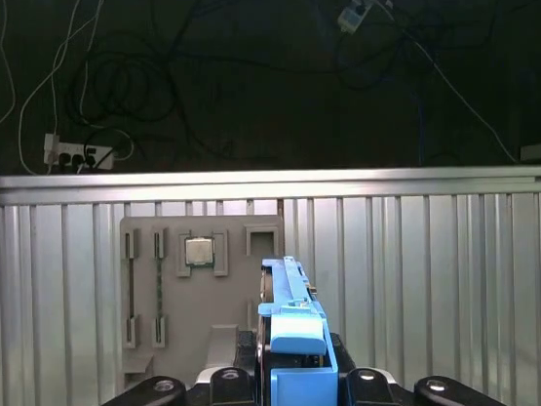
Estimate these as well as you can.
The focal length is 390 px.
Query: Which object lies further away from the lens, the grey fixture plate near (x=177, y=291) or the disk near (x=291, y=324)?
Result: The grey fixture plate is more distant.
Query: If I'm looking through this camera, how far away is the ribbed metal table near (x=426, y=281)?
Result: Its depth is about 20.7 inches.
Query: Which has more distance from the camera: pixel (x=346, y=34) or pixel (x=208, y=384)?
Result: It would be pixel (x=346, y=34).
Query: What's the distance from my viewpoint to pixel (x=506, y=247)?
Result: Roughly 21.0 inches.
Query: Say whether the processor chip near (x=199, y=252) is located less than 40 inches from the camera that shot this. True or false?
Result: true
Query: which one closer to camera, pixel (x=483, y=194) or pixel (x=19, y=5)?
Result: pixel (x=483, y=194)
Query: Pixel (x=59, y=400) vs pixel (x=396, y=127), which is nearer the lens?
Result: Pretty sure it's pixel (x=59, y=400).
